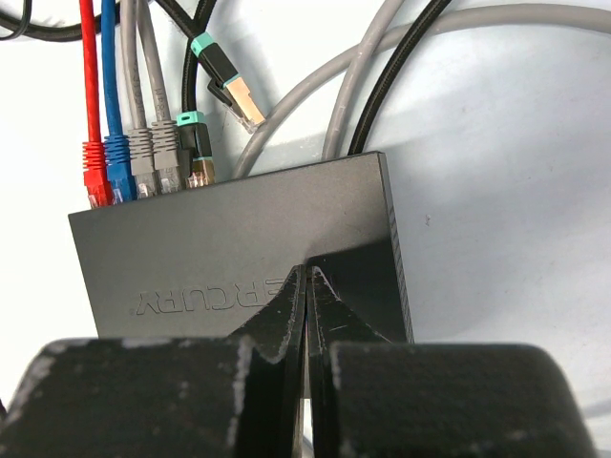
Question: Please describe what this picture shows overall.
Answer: A dark box with raised lettering lies on a pale surface, with several network cables in different colours running to its far edge. One black cable with a teal collar is unplugged and lies loose above the box. The black gripper fingers reach in from the bottom of the view.

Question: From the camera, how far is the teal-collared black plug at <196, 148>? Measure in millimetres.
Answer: 165mm.

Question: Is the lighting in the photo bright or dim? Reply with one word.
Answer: Bright

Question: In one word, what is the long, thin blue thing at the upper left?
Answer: Cable

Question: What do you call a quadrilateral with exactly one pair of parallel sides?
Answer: It is called a trapezoid, or a trapezium in British English.

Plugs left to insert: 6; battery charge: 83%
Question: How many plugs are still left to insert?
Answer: 6 plugs

